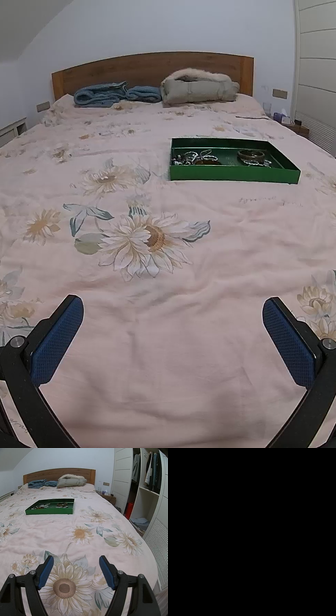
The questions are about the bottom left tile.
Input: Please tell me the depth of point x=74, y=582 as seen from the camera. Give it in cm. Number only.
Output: 15.0
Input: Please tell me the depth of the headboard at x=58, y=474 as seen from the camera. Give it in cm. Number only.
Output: 141.5
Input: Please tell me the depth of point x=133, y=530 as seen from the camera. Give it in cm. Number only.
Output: 36.7
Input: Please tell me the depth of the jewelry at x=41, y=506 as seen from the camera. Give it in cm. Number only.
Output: 48.5
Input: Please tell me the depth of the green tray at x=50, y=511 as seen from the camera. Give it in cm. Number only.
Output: 39.3
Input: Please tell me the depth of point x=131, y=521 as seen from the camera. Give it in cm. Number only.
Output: 119.1
